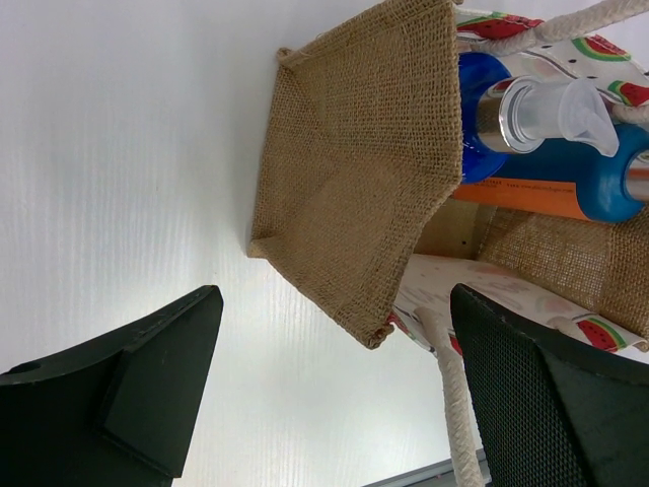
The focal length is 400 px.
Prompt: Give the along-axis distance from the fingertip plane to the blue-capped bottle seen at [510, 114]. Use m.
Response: 0.045

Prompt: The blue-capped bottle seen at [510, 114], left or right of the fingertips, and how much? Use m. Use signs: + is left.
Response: -0.063

